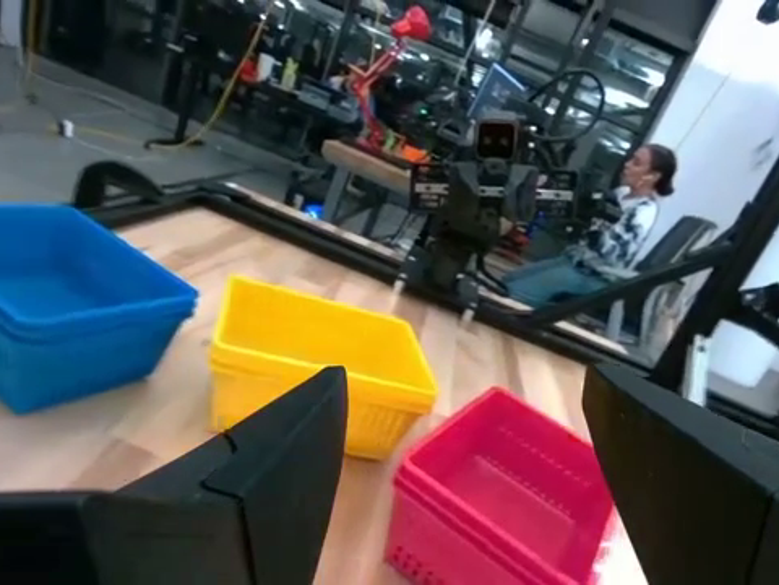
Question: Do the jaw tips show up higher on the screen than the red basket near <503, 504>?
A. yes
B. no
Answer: A

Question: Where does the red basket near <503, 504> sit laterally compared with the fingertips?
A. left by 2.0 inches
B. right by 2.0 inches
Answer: B

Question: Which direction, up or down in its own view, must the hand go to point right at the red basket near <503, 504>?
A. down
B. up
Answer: A

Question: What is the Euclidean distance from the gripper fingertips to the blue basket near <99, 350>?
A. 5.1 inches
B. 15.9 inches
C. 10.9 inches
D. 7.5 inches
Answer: C

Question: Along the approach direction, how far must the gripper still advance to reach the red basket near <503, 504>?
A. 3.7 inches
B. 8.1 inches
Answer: B

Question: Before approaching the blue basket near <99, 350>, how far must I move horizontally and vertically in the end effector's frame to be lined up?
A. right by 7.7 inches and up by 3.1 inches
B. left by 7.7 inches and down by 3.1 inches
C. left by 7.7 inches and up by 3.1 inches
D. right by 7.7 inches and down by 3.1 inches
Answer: B

